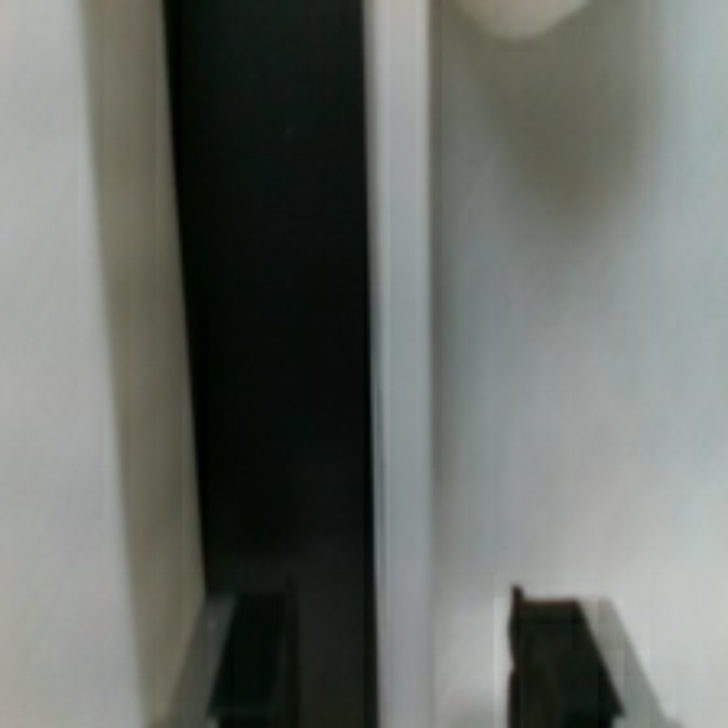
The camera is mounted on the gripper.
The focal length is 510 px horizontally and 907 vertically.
Prompt: At what distance from the camera does the point at 242,372 appear?
Response: 8.1 centimetres.

Prompt: What's the camera depth reading for the point at 349,466?
Response: It's roughly 8.3 centimetres from the lens.

Prompt: Does the point at 346,420 sit beyond the 3.6 centimetres mark from the camera?
Response: Yes.

Prompt: From where this photo was taken, how far away is the point at 563,407?
Response: Roughly 9.1 centimetres.

Prompt: I want the one farther from the camera, the point at 664,495 or the point at 95,414.
Response: The point at 664,495 is more distant.

Prompt: i need the depth for the point at 277,567
Response: Depth: 8.4 centimetres.

